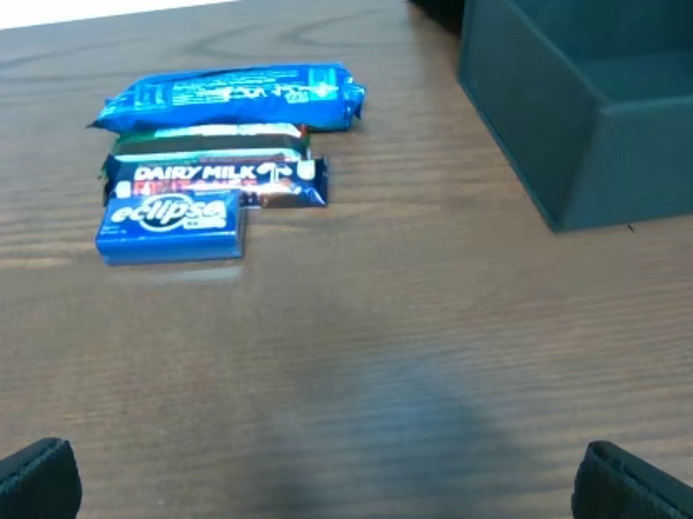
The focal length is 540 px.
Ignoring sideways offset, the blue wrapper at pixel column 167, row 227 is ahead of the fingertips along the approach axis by 8 in.
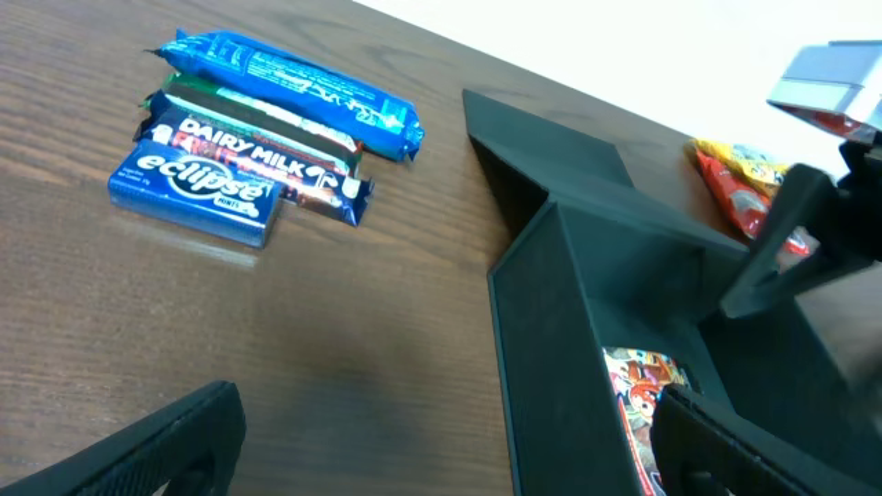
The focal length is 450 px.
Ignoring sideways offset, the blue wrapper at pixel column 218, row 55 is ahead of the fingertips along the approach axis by 10 in.
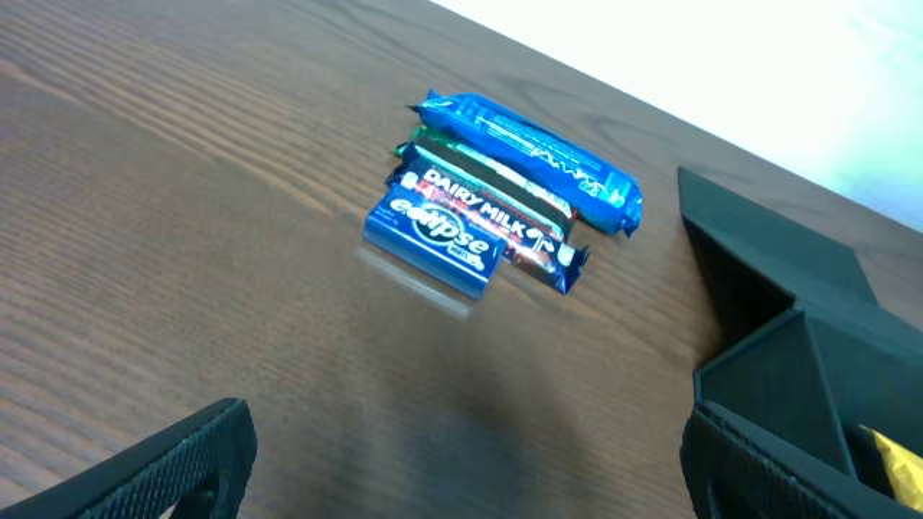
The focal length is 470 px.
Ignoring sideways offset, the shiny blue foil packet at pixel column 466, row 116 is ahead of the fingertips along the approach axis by 11 in.
